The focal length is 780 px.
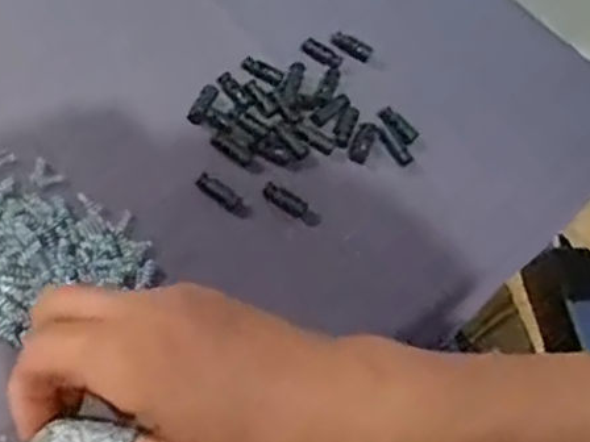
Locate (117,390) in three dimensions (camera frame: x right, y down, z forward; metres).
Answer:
(-0.059, 0.056, 0.256)

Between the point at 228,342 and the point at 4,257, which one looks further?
the point at 4,257

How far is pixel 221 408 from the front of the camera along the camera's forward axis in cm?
26.2

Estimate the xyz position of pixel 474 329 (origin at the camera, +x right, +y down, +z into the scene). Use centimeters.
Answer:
(19.2, 11.7, 88.1)

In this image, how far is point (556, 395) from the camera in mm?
318

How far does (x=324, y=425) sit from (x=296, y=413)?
0.036 ft

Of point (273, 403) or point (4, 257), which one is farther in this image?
point (4, 257)

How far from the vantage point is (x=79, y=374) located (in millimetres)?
259

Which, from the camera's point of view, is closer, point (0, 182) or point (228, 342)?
point (228, 342)

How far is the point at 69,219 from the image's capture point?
0.386 m

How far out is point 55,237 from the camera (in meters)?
0.380

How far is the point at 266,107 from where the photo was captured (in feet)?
1.458

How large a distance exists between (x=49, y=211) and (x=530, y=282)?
1.914ft

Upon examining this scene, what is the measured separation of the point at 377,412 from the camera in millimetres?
287

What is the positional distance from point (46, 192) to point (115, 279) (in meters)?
0.060

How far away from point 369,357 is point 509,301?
589mm

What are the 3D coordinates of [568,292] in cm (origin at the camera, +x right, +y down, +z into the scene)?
(26.6, 6.9, 80.8)

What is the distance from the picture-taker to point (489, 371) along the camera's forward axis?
316 mm

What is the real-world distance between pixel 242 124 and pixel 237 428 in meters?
0.215

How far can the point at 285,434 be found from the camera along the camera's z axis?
0.270 meters
